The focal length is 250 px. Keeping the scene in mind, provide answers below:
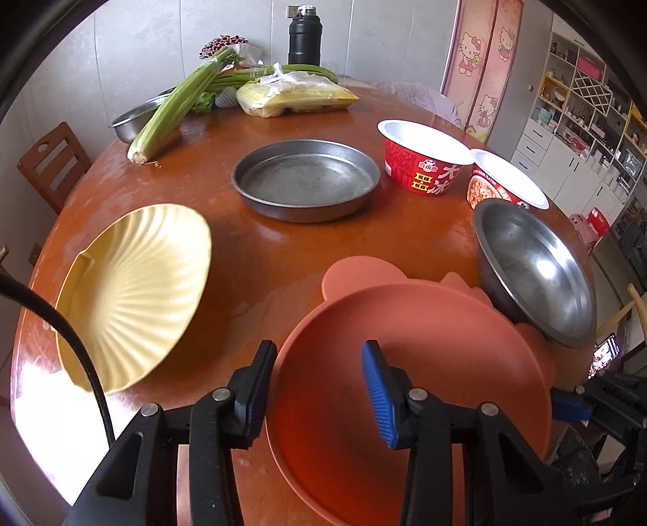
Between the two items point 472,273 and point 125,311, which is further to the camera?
point 472,273

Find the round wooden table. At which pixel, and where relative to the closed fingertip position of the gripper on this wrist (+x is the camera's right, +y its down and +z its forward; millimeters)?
(282, 251), offset (-27, -58, 46)

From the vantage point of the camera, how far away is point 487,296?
0.14 metres

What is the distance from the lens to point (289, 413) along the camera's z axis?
103mm

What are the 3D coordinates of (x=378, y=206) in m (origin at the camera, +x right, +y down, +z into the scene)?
(0.052, -0.070, 0.215)

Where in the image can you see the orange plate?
(404, 364)

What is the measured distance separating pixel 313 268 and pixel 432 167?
14.9 cm

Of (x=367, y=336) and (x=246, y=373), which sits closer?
(x=246, y=373)

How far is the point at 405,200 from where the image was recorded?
224 mm

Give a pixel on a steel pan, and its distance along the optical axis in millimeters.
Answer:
[305,180], 232 millimeters

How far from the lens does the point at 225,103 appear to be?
1.332 feet

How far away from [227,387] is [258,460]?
0.05m

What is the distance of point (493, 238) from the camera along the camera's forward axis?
0.583 feet

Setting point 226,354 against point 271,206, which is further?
point 271,206

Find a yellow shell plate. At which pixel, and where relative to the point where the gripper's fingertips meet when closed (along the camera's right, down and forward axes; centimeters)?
[134, 295], offset (-13.4, -2.6, 1.2)

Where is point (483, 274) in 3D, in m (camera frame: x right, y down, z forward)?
(0.111, -0.006, 0.143)

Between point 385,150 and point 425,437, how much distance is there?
0.829 ft

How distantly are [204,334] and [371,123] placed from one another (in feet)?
1.38

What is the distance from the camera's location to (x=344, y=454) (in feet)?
0.33

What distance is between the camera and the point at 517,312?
0.11 metres

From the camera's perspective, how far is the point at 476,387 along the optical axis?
0.12 metres
